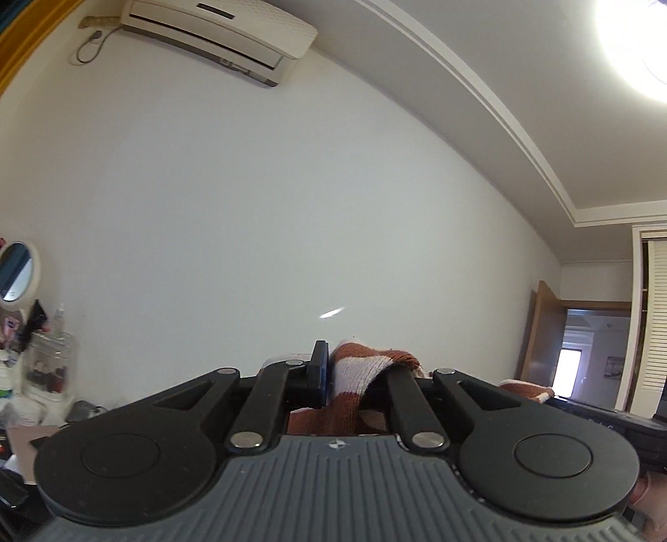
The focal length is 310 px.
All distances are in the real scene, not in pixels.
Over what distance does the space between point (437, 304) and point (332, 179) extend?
0.81 metres

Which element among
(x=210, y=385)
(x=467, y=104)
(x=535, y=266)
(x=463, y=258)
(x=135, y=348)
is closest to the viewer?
(x=210, y=385)

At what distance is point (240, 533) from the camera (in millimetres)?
34

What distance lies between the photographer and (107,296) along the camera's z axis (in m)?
0.81

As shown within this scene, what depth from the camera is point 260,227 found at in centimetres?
107.4

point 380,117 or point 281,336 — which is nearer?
point 281,336

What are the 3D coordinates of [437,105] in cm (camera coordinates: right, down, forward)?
(51.6, -86.2, 134.7)

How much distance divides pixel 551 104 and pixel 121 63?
6.428 ft

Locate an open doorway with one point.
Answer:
(592, 350)

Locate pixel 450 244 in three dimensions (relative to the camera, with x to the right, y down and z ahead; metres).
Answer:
(0.605, -0.158, 1.553)

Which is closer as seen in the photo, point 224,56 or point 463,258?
point 224,56

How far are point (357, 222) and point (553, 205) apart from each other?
1.51 m

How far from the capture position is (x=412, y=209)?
4.654ft

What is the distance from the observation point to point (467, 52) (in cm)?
106.6

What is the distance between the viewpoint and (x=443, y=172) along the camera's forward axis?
1.54 meters

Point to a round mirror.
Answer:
(17, 270)

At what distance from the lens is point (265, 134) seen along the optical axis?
3.521 feet

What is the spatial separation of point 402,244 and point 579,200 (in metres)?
1.56

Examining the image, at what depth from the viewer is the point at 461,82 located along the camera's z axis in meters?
1.15
